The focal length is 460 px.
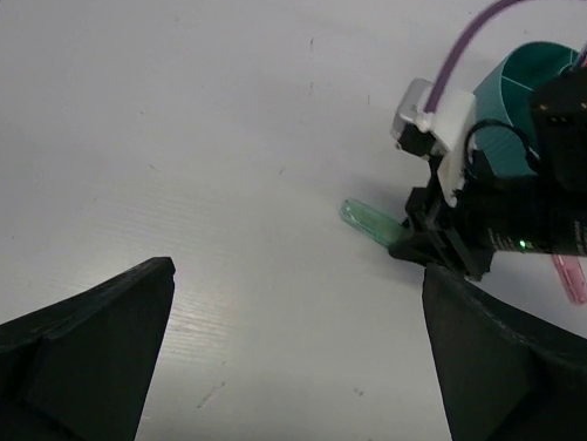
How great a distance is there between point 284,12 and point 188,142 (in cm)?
19.3

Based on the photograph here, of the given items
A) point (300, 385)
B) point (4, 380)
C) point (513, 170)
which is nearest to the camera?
point (4, 380)

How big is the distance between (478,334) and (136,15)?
1.569 ft

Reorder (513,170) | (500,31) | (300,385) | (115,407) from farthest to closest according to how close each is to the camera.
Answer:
(500,31) → (513,170) → (300,385) → (115,407)

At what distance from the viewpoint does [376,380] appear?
40.0cm

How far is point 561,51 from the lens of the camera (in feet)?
1.481

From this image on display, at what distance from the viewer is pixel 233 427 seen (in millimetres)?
366

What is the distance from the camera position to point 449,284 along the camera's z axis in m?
0.118

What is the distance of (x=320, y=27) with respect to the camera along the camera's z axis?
510 millimetres

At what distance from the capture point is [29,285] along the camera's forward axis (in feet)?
1.211

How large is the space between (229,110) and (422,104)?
8.60 inches

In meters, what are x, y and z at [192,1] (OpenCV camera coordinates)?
(-0.106, -0.229, 0.485)

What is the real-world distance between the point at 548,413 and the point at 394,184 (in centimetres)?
41.0

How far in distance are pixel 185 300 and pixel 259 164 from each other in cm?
14.3

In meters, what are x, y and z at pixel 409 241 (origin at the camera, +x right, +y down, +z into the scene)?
(0.099, 0.018, 0.390)

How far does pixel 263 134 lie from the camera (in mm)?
453

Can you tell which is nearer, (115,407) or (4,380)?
(4,380)

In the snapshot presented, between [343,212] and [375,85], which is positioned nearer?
[343,212]

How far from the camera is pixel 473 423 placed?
3.85 inches

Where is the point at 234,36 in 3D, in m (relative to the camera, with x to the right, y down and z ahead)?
(-0.061, -0.192, 0.482)

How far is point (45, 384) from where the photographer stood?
8.3 cm

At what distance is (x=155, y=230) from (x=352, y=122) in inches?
8.86

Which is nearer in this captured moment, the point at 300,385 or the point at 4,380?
the point at 4,380
